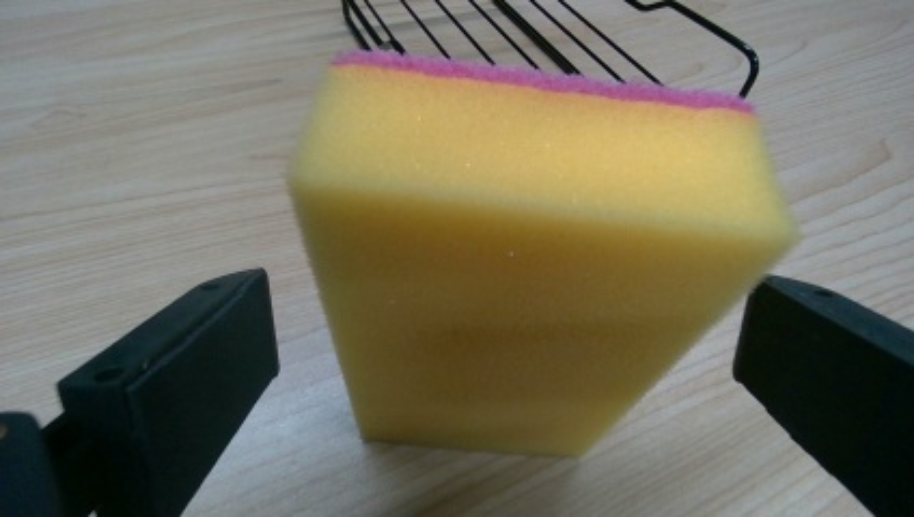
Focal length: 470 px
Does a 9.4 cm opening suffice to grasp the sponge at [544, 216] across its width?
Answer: Yes.
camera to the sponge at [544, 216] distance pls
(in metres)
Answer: 0.063 m.
